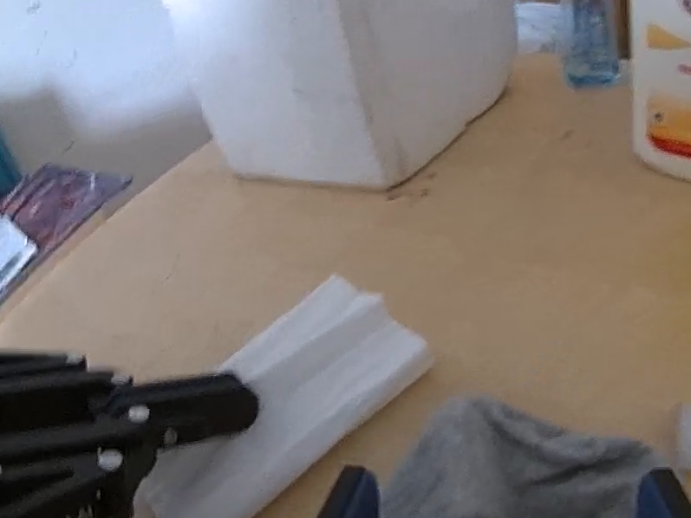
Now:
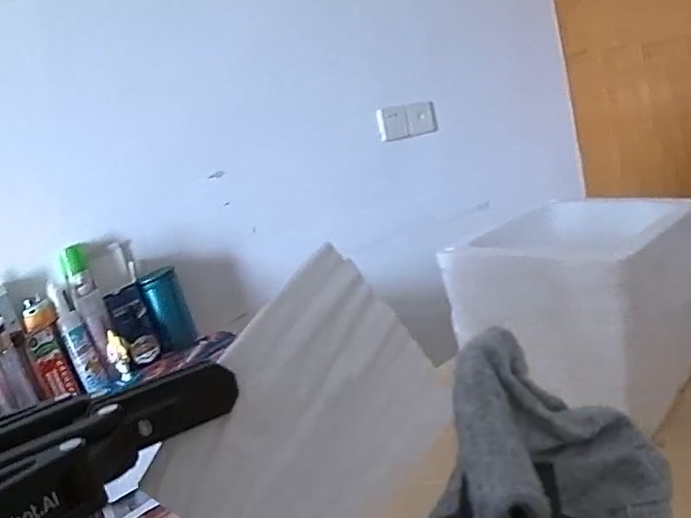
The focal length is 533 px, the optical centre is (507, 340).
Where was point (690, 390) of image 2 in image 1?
[489, 117]
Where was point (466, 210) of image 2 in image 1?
hidden
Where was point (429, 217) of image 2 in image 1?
hidden
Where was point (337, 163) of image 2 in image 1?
out of view
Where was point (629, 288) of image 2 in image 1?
out of view
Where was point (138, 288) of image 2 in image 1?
out of view
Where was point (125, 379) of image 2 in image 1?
out of view
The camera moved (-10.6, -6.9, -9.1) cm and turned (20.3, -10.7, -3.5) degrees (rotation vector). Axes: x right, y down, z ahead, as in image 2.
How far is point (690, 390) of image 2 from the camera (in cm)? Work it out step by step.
Match in image 1: (489, 117)
Lens distortion: too large to triangulate
Estimated depth ≈ 46.6 cm
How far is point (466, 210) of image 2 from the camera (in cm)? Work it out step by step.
Match in image 1: hidden, so can't triangulate
Estimated depth ≈ 147.8 cm
